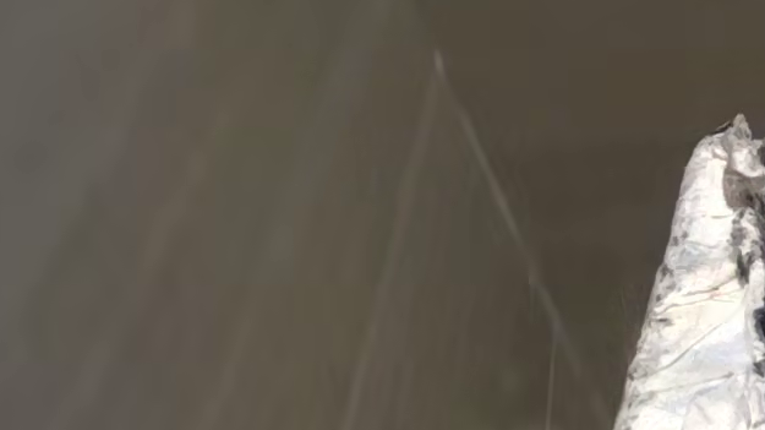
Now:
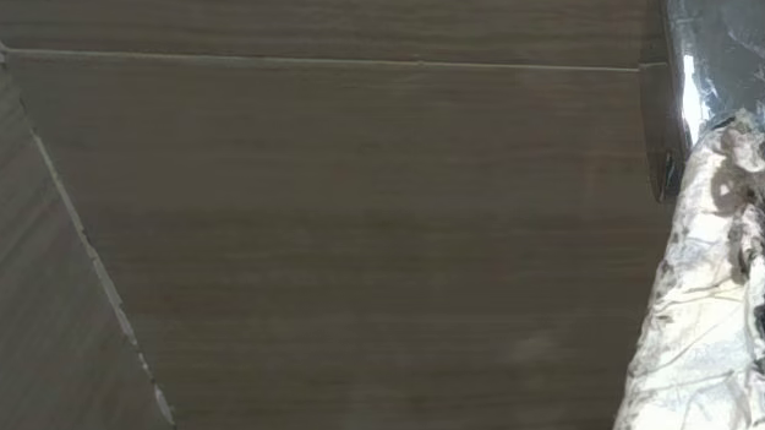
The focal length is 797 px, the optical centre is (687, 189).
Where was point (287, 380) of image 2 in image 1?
[622, 269]
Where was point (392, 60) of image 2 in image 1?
[688, 53]
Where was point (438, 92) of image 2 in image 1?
[718, 68]
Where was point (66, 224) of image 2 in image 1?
[493, 180]
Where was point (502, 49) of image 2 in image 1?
[759, 34]
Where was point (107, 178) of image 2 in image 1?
[520, 150]
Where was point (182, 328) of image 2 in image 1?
[559, 239]
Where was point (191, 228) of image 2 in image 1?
[566, 175]
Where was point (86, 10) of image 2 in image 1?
[511, 53]
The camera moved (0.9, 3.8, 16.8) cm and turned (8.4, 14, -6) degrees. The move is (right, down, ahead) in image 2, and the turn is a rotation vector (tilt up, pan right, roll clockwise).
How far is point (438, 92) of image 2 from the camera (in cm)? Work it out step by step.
Same point in image 1: (718, 68)
Lens distortion: small
Without the rotation = (718, 68) rotated by (-8.4, -14, 6) degrees = (528, 179)
Parallax in x = 528 − 438 = 90 px
Pixels from centre = 528 − 687 = -159 px
Depth = (focal length × move right − pixels from centre × move ahead) / parallax = (797 × 0.9 − (-159) × 16.8) / 90 = (717.3 − (-2671.2)) / 90 = 3388.5 / 90 = 37.6 cm
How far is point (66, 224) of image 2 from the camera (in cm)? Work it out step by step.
Same point in image 1: (493, 180)
Lens distortion: too large to triangulate
Depth ≈ 38.1 cm
